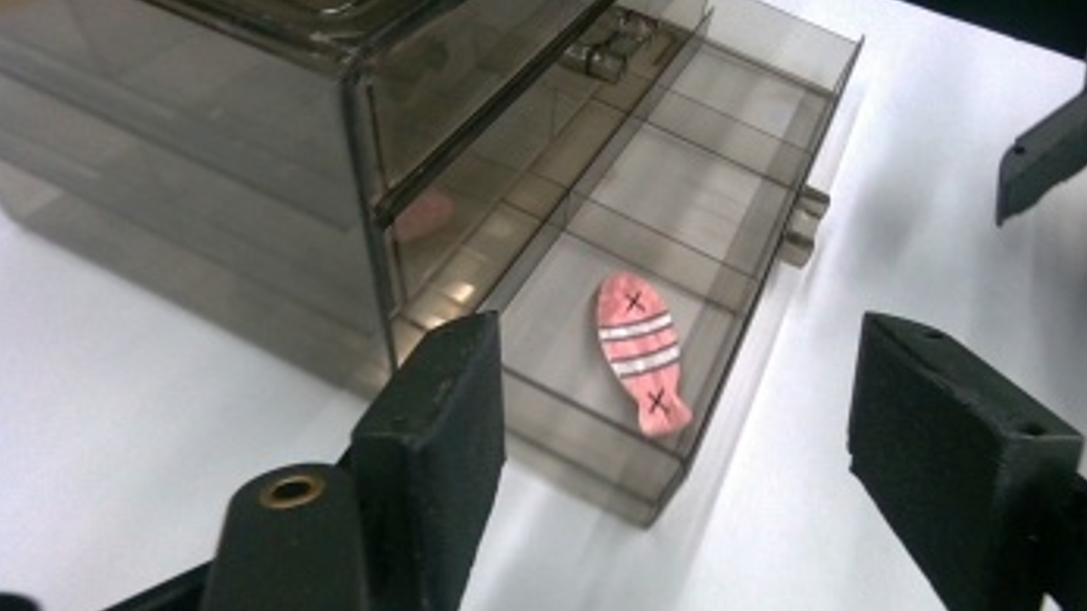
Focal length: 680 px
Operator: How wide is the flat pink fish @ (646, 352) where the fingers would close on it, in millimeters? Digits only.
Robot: 22
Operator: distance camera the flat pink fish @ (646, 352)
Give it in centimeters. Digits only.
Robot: 19.8
